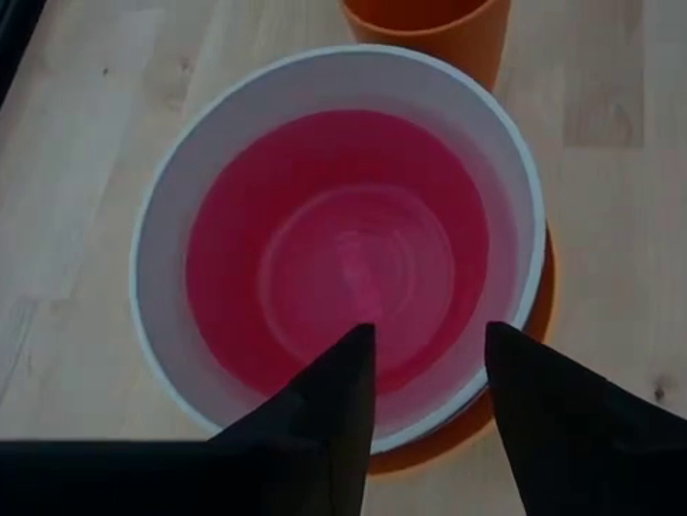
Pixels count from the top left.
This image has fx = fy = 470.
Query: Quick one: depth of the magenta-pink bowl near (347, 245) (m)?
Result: 0.22 m.
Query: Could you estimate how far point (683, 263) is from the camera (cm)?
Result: Roughly 22 cm from the viewpoint.
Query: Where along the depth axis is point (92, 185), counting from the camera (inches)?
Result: 13 in.
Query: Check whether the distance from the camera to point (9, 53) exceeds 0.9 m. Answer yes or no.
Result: no
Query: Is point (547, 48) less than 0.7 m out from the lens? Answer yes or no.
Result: yes
